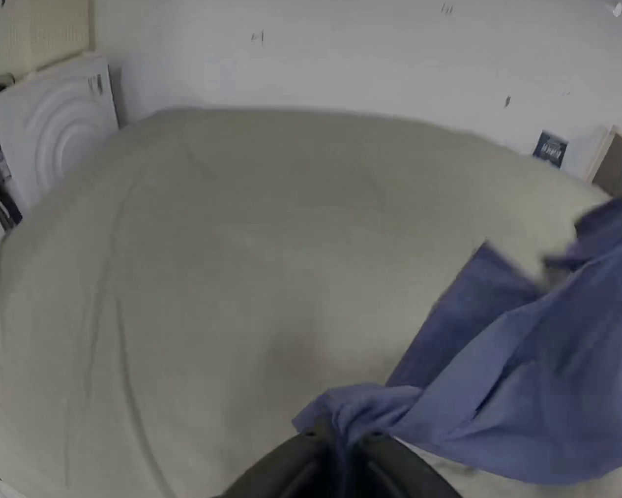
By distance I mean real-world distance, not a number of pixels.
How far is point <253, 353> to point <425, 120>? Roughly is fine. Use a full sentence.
Measured point to point, point <253, 353> and point <425, 120> are 108 centimeters apart.
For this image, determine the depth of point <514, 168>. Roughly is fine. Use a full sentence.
The distance from the camera to point <514, 168> is 70 centimeters.
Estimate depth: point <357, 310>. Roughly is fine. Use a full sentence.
Along the camera's viewing axis, point <357, 310> is 28 centimeters out.
